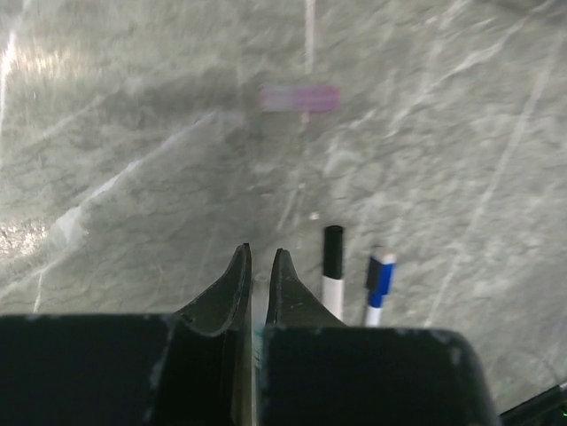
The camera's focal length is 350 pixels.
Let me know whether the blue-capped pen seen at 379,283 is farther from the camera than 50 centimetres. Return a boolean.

false

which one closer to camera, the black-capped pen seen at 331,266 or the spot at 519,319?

the black-capped pen seen at 331,266

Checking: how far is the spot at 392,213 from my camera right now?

about 22.5 centimetres

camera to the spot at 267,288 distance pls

about 9.7 centimetres

